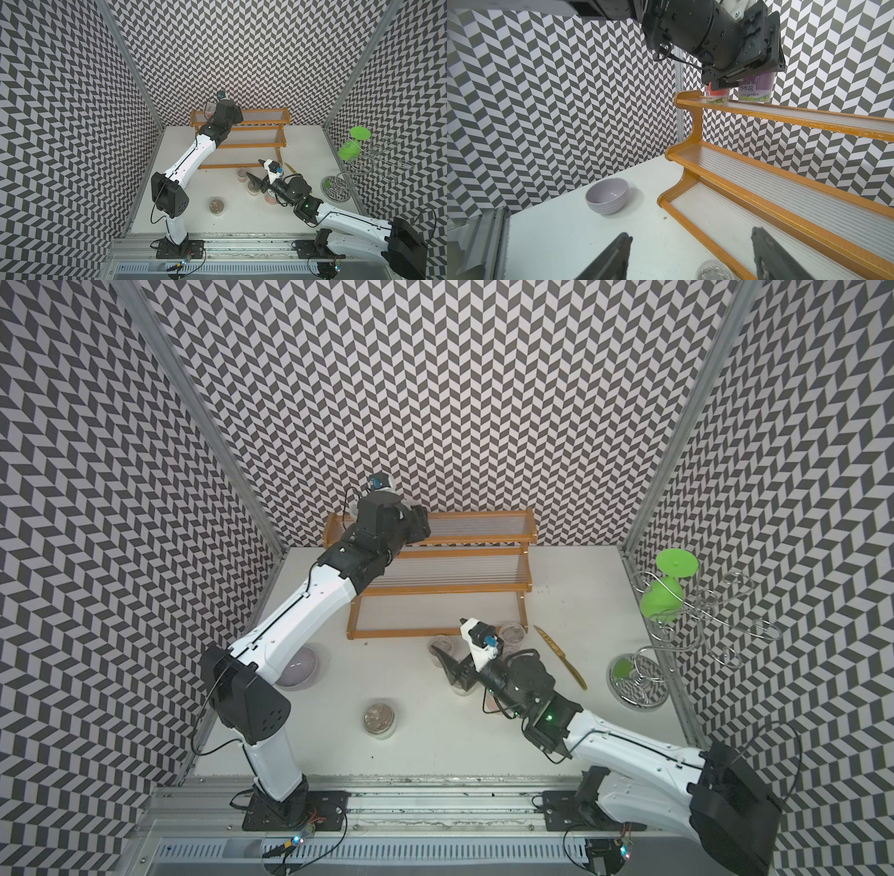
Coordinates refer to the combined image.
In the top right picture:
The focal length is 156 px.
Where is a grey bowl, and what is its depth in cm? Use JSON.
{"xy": [606, 195], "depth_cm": 50.7}
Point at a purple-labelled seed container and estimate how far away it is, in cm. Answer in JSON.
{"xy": [755, 88], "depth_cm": 24.4}
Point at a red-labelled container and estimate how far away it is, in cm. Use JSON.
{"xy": [717, 96], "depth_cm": 32.2}
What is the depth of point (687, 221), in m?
0.406
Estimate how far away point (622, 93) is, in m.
0.656
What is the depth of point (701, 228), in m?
0.408
